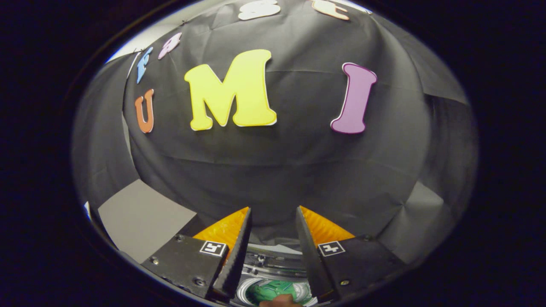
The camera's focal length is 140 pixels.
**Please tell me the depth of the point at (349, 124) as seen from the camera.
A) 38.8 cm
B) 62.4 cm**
A) 38.8 cm

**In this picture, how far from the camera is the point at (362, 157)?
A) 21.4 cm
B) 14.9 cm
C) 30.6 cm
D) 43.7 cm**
D) 43.7 cm

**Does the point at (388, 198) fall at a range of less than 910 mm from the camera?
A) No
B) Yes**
B) Yes

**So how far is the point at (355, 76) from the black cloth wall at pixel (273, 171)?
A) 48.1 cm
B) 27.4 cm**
A) 48.1 cm

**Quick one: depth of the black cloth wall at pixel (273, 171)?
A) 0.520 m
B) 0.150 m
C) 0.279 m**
A) 0.520 m

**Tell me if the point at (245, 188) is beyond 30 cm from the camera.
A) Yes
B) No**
A) Yes

